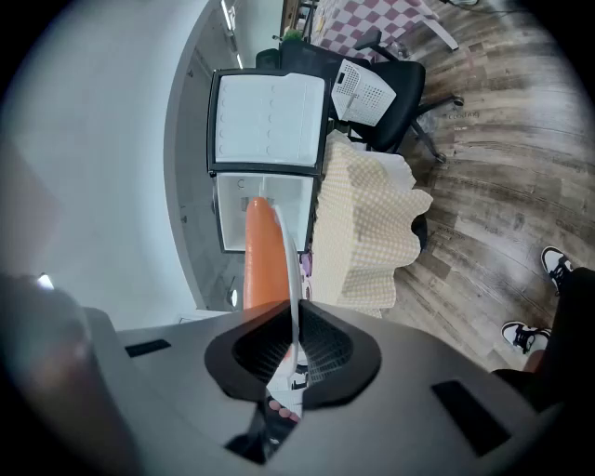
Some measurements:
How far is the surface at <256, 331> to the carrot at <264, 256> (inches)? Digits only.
2.3
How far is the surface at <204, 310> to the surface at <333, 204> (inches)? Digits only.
88.6
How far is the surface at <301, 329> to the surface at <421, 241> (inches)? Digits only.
35.5
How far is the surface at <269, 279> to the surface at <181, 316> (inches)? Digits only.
95.6
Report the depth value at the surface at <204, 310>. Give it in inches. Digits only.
65.6
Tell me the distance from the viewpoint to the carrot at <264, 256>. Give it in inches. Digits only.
4.5
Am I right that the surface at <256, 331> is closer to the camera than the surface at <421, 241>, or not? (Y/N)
Y
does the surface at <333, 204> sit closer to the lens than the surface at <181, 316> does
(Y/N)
Y
